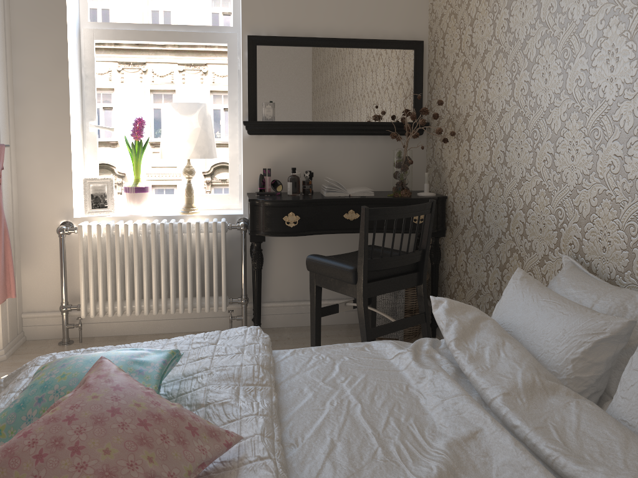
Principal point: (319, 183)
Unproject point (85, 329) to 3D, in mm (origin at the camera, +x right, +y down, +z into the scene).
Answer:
(-1342, 837, 3153)

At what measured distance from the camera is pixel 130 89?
132 inches

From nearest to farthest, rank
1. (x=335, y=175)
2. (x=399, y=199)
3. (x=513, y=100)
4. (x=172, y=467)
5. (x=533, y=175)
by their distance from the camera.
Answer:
(x=172, y=467) < (x=533, y=175) < (x=513, y=100) < (x=399, y=199) < (x=335, y=175)

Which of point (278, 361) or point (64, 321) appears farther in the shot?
point (64, 321)

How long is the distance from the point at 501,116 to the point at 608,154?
73 centimetres

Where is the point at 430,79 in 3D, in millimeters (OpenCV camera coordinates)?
(673, -629, 3310)

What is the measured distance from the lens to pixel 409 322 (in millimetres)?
2515

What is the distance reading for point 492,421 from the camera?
1170 mm

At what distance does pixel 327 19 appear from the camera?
3.24 m

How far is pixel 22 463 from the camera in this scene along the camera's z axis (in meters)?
0.88

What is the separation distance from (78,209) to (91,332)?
711 mm

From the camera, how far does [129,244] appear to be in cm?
302

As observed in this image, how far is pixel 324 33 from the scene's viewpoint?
3.24 m

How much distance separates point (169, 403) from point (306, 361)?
25.6 inches

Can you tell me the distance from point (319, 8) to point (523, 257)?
184cm

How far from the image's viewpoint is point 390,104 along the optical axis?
3.34 metres

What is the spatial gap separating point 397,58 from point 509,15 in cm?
101

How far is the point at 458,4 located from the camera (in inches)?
114

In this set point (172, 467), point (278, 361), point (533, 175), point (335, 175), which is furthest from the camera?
point (335, 175)

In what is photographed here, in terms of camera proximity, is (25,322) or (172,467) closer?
(172,467)

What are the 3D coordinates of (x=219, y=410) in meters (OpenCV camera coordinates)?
(-0.22, 0.51, 1.23)

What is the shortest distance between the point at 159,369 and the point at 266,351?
37 cm

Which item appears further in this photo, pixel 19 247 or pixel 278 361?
pixel 19 247
